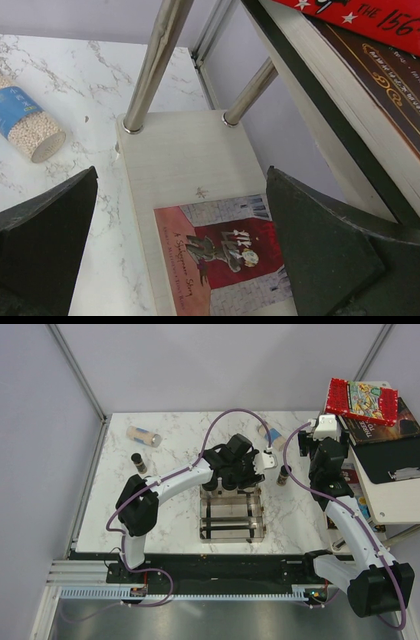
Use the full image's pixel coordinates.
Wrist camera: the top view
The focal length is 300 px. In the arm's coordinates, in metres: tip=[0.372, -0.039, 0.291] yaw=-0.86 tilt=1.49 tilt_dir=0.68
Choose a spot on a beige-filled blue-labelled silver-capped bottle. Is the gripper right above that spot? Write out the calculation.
Beige-filled blue-labelled silver-capped bottle: pixel (10, 110)
Going straight down, the gripper lands at: (111, 278)
Offset right in the picture ≈ -0.156 m
Offset up in the picture ≈ 0.173 m
Picture right, in the arm's axes = (cos(yaw), sin(yaw)) = (cos(-0.86), sin(-0.86)) = (0.652, -0.758)
Picture up, in the arm's axes = (-sin(yaw), cos(yaw)) = (0.758, 0.652)
Move = offset right × picture right + offset up × picture up = -0.156 × (0.652, -0.758) + 0.173 × (0.758, 0.652) = (0.029, 0.231) m
Goal = tip + move = (0.372, -0.039) + (0.029, 0.231) = (0.401, 0.192) m
Distance to move = √(0.029² + 0.231²) = 0.233 m
Lined up (within 0.02 m)? 0.233 ≥ 0.02, so no
